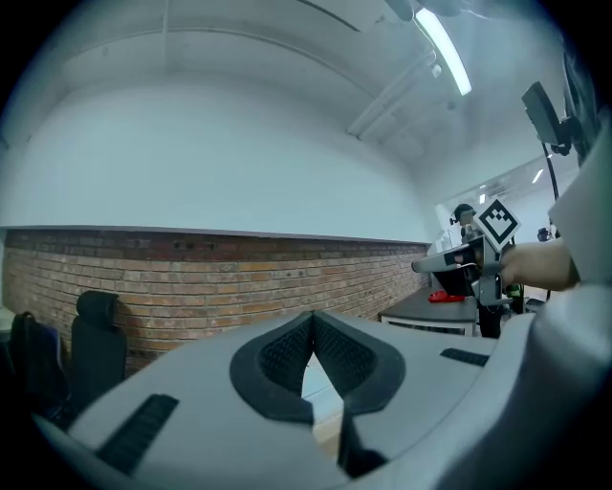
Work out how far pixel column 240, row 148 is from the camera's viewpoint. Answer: 0.77 m
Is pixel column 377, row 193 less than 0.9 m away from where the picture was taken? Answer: No
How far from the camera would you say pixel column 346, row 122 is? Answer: 1.58 m
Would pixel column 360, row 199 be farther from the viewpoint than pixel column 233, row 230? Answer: Yes
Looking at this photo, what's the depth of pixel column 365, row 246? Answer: 1.34 m
